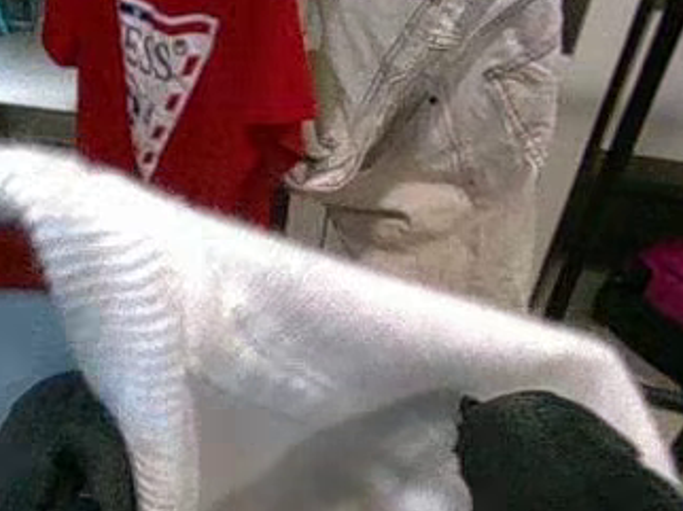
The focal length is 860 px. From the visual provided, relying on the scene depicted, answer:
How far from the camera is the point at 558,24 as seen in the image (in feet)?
2.331

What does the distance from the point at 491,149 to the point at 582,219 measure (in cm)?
19.9

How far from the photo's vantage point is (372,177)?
83.2 centimetres

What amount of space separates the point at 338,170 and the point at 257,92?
129mm

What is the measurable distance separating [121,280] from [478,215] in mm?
752

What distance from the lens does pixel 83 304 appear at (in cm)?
7.2

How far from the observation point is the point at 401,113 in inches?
31.30

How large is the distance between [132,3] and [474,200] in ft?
1.176

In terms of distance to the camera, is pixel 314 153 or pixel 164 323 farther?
pixel 314 153

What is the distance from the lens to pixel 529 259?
825 millimetres

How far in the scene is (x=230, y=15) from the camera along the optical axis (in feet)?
2.307

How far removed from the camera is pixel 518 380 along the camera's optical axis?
0.098 m

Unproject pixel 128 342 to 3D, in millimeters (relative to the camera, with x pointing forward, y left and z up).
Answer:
(72, 18, -7)

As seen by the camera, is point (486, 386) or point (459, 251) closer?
point (486, 386)

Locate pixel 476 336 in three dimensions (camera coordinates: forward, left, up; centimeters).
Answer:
(9.7, -1.5, -0.9)

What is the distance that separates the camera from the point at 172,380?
7.4cm

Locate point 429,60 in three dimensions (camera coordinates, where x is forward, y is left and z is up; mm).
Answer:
(750, -71, 163)

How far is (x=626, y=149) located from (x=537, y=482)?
83.8 cm

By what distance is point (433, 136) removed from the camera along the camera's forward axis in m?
0.790

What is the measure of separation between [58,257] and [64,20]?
884 mm

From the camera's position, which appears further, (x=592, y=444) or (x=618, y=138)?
(x=618, y=138)
